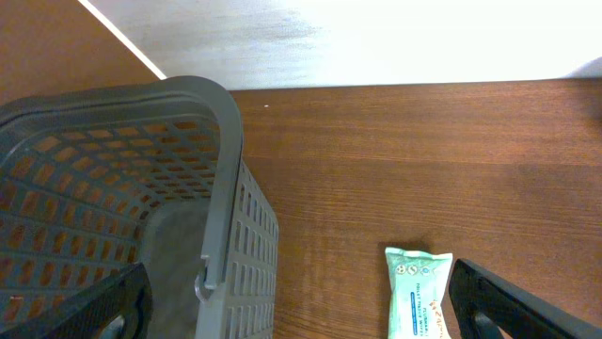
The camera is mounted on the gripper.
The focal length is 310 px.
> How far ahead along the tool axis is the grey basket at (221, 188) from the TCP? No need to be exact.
12 centimeters
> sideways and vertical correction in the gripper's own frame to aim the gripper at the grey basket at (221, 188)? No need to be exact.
6 centimeters left / 3 centimeters down
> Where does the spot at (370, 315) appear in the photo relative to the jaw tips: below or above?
below
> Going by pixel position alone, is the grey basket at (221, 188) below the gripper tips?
no
